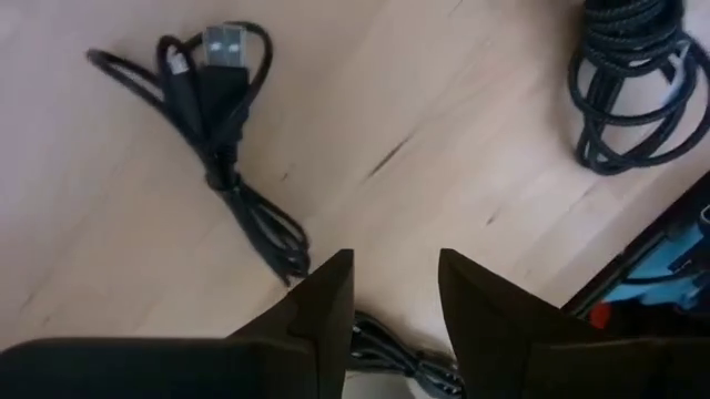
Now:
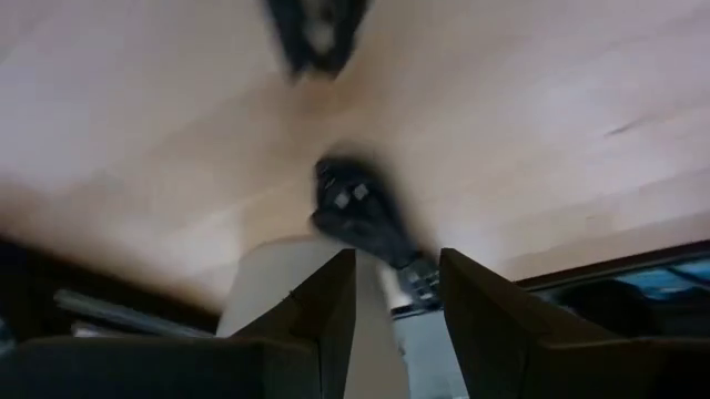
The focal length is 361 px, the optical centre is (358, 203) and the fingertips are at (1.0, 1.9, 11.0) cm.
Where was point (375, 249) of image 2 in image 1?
[388, 364]
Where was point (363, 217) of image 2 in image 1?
[364, 346]
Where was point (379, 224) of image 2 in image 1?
[378, 346]
